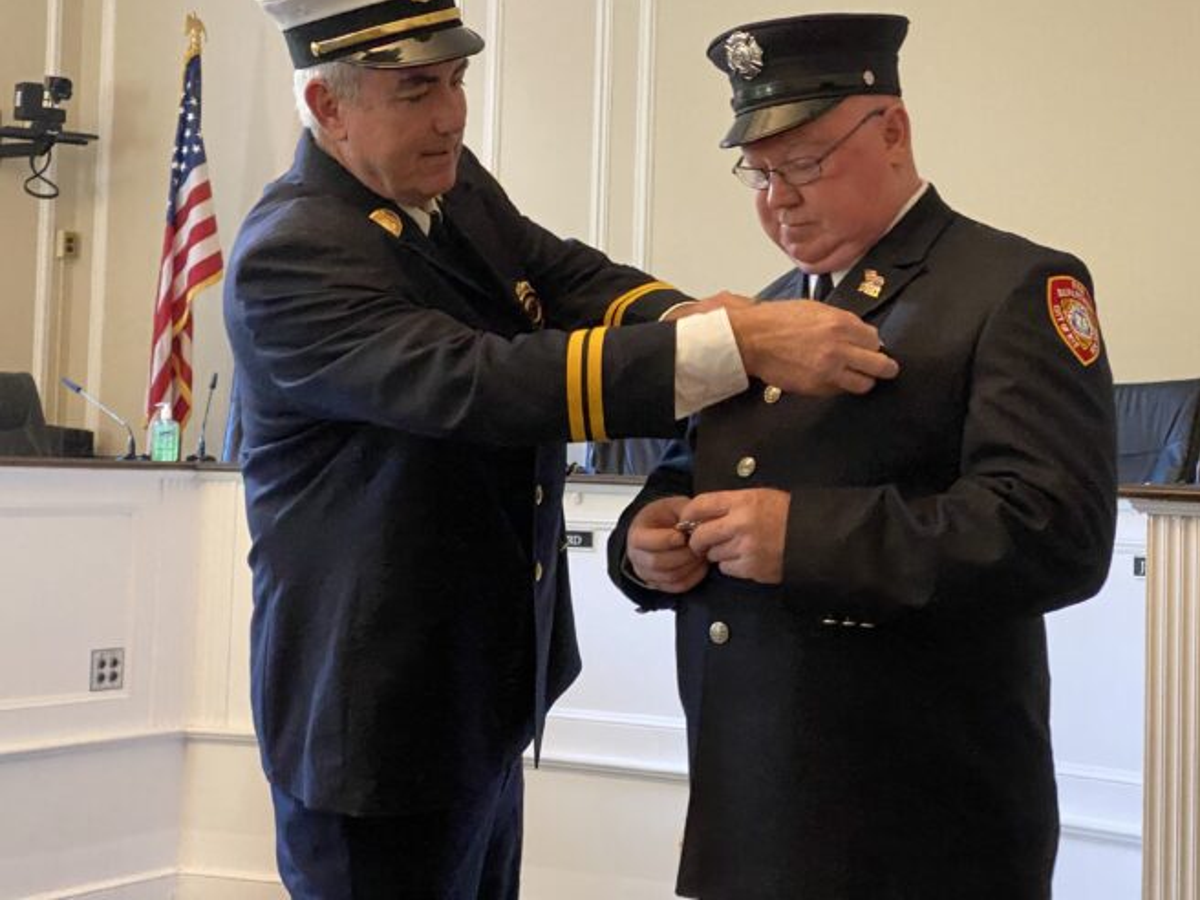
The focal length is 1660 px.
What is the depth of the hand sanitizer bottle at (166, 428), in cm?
564.8
